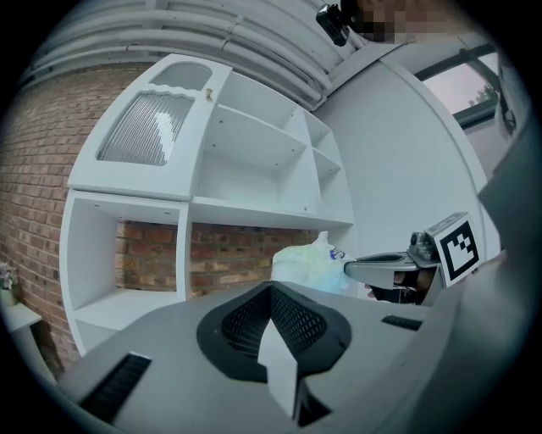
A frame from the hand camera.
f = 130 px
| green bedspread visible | No. |
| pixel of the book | Not in this picture. |
| the pack z-depth | 17.0 cm. |
